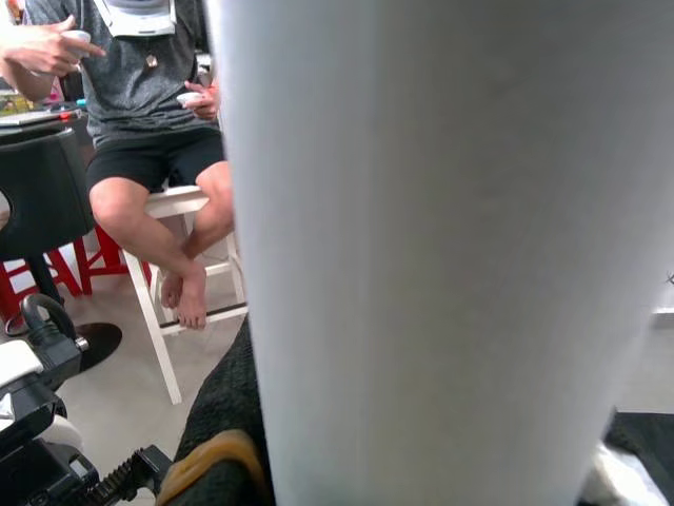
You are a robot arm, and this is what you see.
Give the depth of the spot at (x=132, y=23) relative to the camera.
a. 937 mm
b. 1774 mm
a.
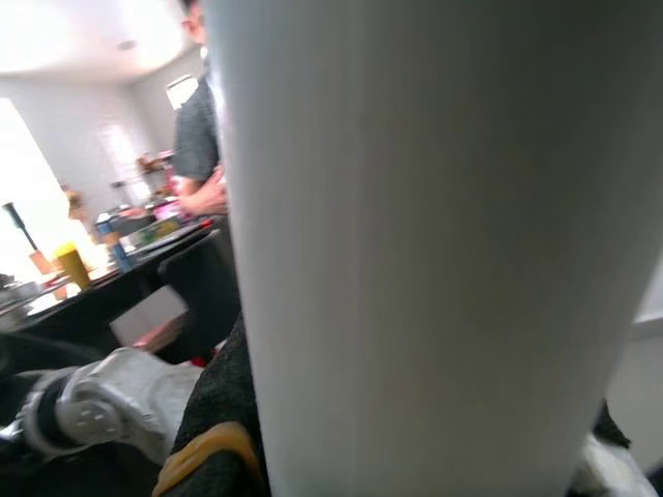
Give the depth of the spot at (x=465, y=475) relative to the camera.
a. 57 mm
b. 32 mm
a.
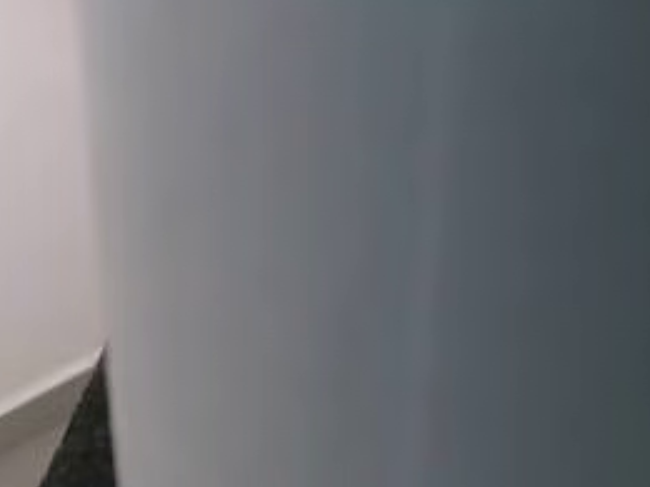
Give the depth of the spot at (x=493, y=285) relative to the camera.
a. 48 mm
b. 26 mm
a.
